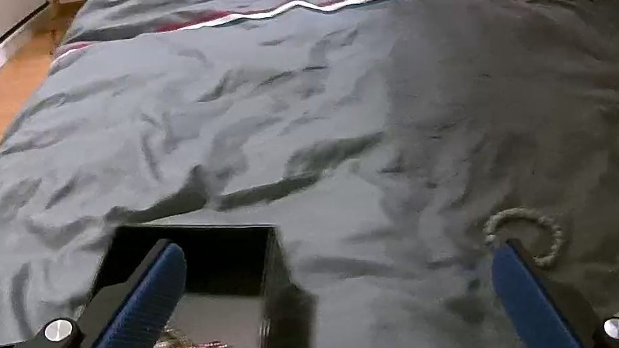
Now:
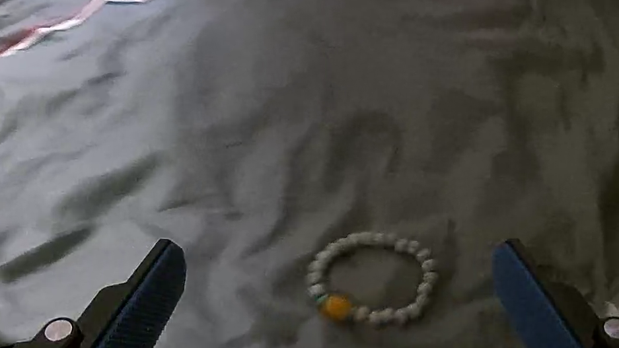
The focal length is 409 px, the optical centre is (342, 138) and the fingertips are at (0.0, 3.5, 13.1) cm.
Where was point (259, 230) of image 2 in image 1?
[451, 196]
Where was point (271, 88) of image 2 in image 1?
[455, 103]
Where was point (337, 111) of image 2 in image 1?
[500, 128]
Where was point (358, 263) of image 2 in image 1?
[513, 227]
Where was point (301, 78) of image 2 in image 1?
[475, 100]
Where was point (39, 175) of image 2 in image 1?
[267, 131]
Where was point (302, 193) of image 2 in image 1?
[479, 177]
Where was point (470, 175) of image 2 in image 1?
[584, 185]
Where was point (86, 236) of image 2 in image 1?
[312, 182]
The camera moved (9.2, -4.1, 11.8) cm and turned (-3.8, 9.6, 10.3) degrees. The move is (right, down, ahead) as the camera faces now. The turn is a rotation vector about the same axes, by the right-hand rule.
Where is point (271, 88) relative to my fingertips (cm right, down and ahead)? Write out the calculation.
Match in image 1: (455, 103)
Lens distortion: small
Without the rotation = (455, 103) rotated by (3.8, -9.6, -10.3) degrees = (375, 64)
Disparity in x = 375 − 271 = 104 px
Pixels from centre = 375 − 342 = 33 px
Depth = (focal length × move right − pixels from centre × move ahead) ÷ disparity = (409 × 9.2 − 33 × 11.8) ÷ 104 = (3762.8 − 389.4) ÷ 104 = 3373.4 ÷ 104 = 32.4 cm
Right of the camera ≈ -5.8 cm
Down from the camera ≈ -4.1 cm
Offset = (right, down, depth) − fingertips = (-5.8, -4.1, 32.4) − (0.0, 3.5, 13.1) = (-5.8, -7.6, 19.3) cm
Between the fingers? no
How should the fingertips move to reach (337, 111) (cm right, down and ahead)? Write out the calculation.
Match in image 1: (500, 128)
Lens distortion: too large to triangulate
Depth by eye ≈ 30.6 cm
Right of the camera = (x − centre x) × depth ÷ focal length = (337 − 342) × 30.6 ÷ 409 = -0.4 cm
Down from the camera = (y − centre y) × depth ÷ focal length = (111 − 138) × 30.6 ÷ 409 = -2.0 cm
Offset = (right, down, depth) − fingertips = (-0.4, -2.0, 30.6) − (0.0, 3.5, 13.1) = (-0.4, -5.5, 17.5) cm
Between the fingers? no
